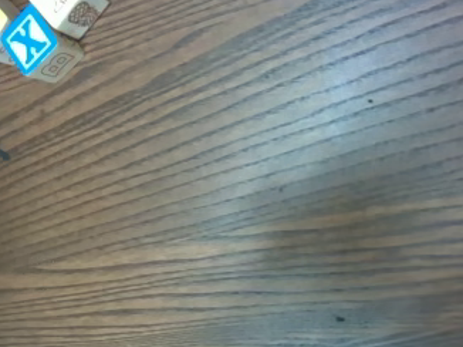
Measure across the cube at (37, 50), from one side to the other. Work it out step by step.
Physical span: about 2.9 cm
Edge pixels: (21, 70), (53, 31)
Span in pixels = sqrt((53 - 21)^2 + (70 - 31)^2) = 50 px
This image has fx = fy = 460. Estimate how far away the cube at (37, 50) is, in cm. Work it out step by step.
Distance from the camera = focal length * physical span / span in pixels = 460 * 2.9 / 50 = 26.7 cm
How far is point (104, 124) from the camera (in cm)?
29.3
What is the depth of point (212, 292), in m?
0.29
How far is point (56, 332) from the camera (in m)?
0.33
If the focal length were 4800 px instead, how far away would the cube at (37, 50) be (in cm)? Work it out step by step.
Distance from the camera = focal length * physical span / span in pixels = 4800 * 2.9 / 50 = 278.4 cm
